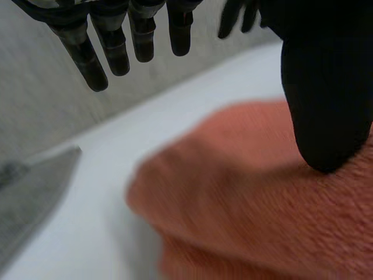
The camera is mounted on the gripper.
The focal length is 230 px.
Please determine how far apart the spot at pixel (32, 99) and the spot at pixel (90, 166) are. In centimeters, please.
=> 31.9 centimetres
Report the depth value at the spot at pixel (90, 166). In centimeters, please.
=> 37.9 centimetres
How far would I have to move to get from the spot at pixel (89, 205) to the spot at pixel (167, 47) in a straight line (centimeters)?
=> 58.6 centimetres
